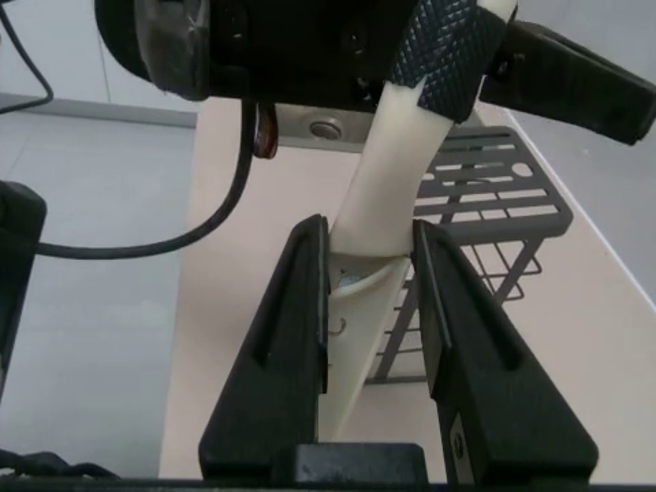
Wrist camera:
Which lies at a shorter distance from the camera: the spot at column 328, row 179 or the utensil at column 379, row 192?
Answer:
utensil at column 379, row 192
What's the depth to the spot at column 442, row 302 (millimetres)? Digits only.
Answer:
91
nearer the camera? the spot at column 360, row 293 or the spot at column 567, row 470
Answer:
spot at column 567, row 470
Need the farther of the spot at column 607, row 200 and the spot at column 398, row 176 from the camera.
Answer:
spot at column 607, row 200
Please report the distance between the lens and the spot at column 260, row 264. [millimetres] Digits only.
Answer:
518
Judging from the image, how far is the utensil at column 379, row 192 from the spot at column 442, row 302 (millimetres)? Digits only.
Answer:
31
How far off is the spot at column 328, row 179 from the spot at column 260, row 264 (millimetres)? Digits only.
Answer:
194
